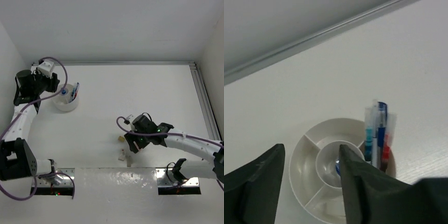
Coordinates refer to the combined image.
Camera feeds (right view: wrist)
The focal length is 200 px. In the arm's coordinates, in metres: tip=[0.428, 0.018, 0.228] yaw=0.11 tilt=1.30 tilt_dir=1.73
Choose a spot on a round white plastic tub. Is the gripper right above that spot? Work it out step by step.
Round white plastic tub: at (303, 166)
Where the gripper would land: (329, 176)
Error right in the image ≈ -0.047 m
Error up in the image ≈ 0.025 m
Image right, in the arm's axes = (cos(yaw), sin(yaw)) = (cos(0.11), sin(0.11)) = (0.994, 0.110)
Image up, in the arm's axes = (-sin(yaw), cos(yaw)) = (-0.110, 0.994)
Move = error right × image right + error up × image up = -0.047 × (0.994, 0.110) + 0.025 × (-0.110, 0.994) = (-0.049, 0.020) m
Goal = tip + move = (0.428, 0.018) + (-0.049, 0.020) = (0.379, 0.038) m
Length of the move = √((-0.049)² + 0.020²) = 0.053 m
Lined up (within 0.02 m)? 0.053 ≥ 0.02, so no
